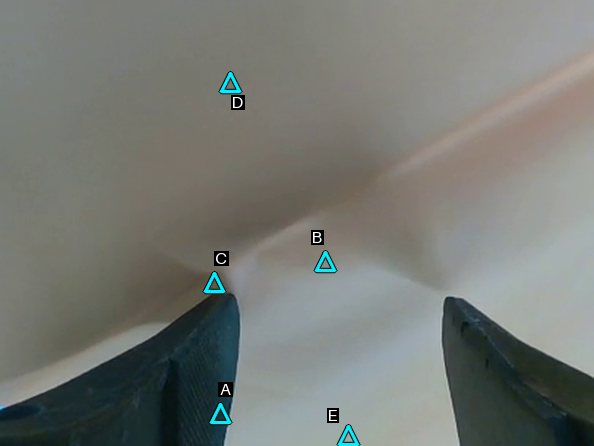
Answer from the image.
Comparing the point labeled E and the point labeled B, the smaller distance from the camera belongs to the point labeled B.
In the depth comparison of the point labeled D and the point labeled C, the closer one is the point labeled D.
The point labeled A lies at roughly 13 cm from the camera.
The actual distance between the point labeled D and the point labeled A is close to 7 cm.
